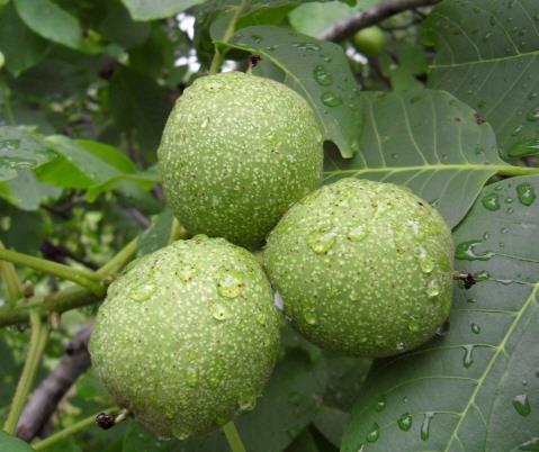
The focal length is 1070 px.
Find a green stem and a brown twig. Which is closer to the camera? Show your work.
Green stem: at (119, 259), depth ~ 29.8 cm
Brown twig: at (55, 386), depth ~ 38.6 cm
Comparison: 29.8 < 38.6
Answer: green stem
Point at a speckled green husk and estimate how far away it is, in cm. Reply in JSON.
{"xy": [187, 337], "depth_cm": 23.5}
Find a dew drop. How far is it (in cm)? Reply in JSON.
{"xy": [470, 252], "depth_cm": 26.5}
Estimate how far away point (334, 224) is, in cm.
24.7
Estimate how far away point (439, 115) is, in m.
0.299
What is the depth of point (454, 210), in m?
0.274
